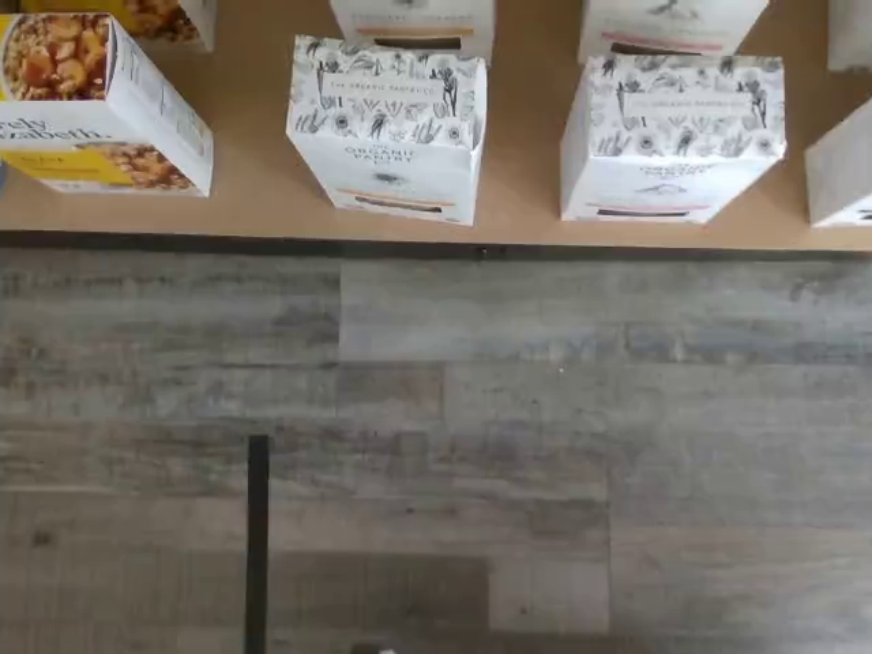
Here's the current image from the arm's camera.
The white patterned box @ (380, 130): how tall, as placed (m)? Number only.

0.191

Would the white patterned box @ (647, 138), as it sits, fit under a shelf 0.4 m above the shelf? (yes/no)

Yes

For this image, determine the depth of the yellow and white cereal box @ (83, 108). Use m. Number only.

0.513

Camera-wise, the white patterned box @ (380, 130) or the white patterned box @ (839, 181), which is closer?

white patterned box @ (380, 130)

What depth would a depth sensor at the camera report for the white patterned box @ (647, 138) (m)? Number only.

0.511

